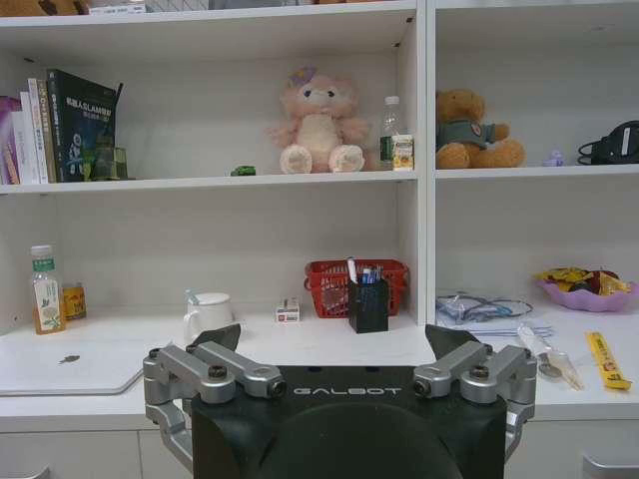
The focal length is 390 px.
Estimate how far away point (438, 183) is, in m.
1.073
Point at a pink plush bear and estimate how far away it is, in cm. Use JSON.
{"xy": [320, 137], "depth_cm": 92.2}
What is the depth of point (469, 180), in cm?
96.4
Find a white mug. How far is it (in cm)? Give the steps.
Location: (212, 313)
Edge pixels: (184, 320), (231, 311)
Span in the image = sqrt((231 - 184)^2 + (320 - 311)^2) = 48 px
True span: about 9.6 cm
Distance from the camera = focal length * true span / span in the image = 390 * 9.6 / 48 = 78.0 cm
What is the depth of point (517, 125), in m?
1.054
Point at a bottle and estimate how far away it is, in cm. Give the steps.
Location: (47, 296)
Edge pixels: (42, 246), (51, 332)
Span in the image = sqrt((51 - 42)^2 + (332 - 246)^2) = 86 px
True span: about 20.3 cm
Distance from the camera = focal length * true span / span in the image = 390 * 20.3 / 86 = 92.1 cm
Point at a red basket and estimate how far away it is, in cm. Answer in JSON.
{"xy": [326, 276], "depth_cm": 92.4}
